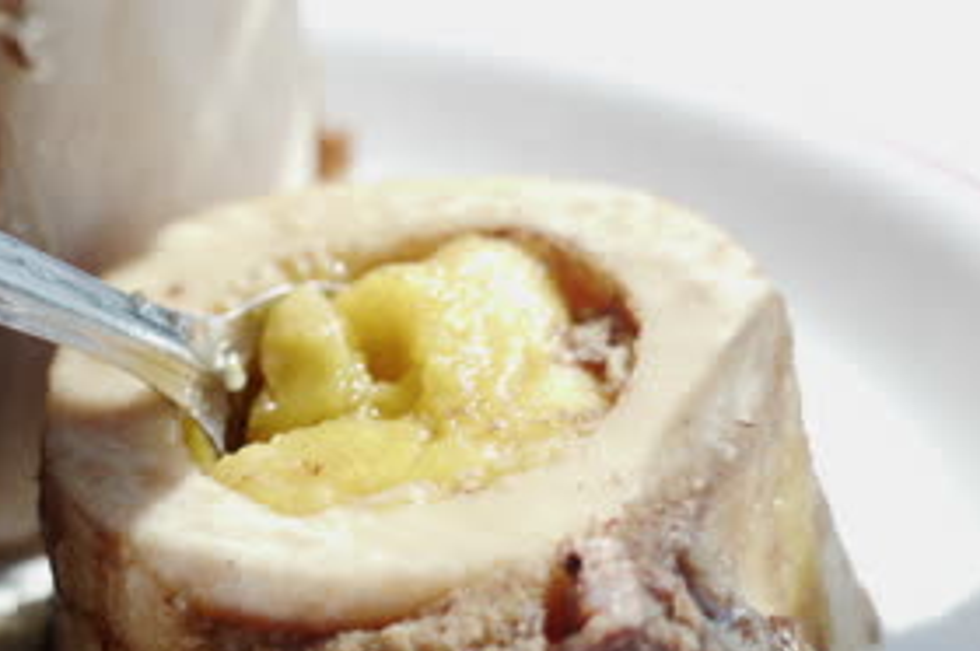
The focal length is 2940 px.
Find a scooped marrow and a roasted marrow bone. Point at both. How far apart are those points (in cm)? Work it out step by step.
Scooped marrow: at (414, 379), depth ≈ 21.3 cm
Roasted marrow bone: at (477, 600), depth ≈ 19.5 cm
Gap across the image ≈ 1.5 cm
Depth gap = 21.3 - 19.5 = 1.8 cm
Straight-line distance = √(gap across the image² + depth gap²) = √(1.5² + 1.8²) = 2.3 cm
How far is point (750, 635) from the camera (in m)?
0.196
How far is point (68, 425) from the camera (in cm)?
21.4
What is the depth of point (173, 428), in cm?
21.3
